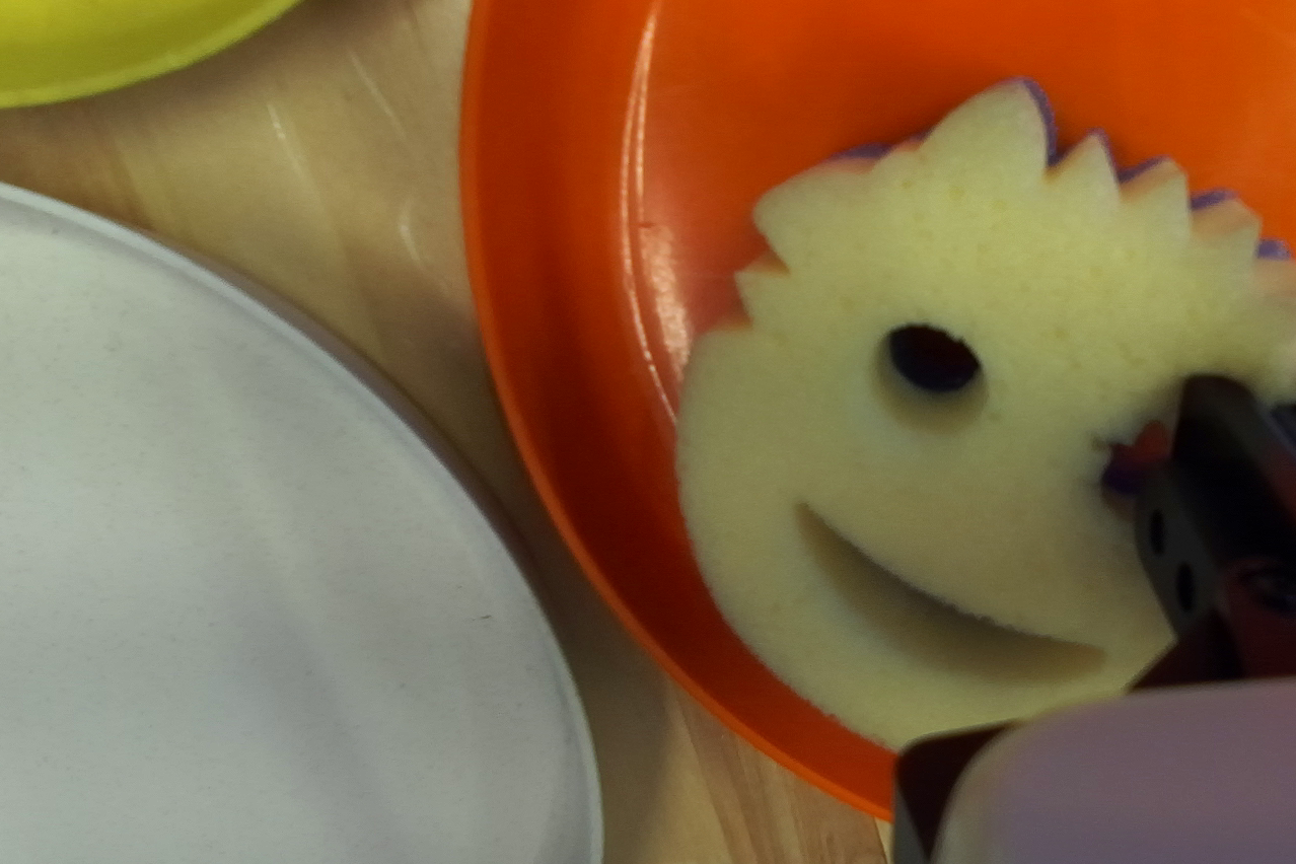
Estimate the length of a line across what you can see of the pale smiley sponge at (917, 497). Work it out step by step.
Physical size ≈ 9.6 cm
Opposite edges: (800, 692), (1116, 171)
Apparent size = sqrt((1116 - 800)^2 + (692 - 171)^2) = 609 px
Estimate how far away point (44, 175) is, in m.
0.205
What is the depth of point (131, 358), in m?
0.215
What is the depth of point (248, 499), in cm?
22.5
